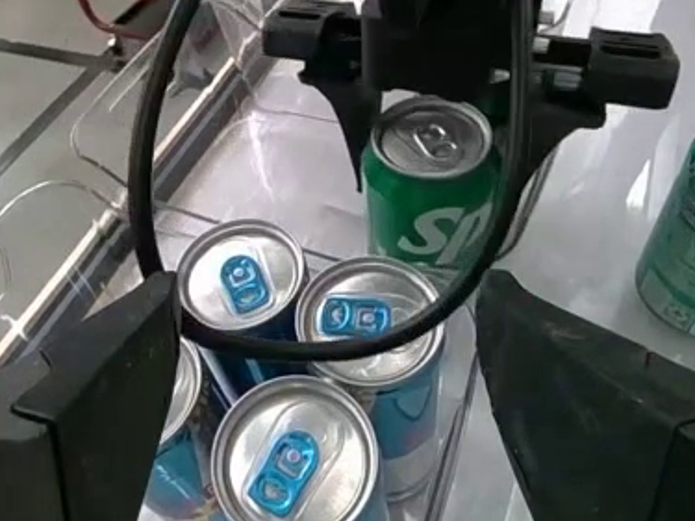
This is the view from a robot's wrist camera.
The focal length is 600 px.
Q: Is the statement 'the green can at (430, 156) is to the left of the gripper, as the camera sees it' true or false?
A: False
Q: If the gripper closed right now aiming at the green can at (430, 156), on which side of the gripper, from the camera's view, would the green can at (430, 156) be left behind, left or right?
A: Right
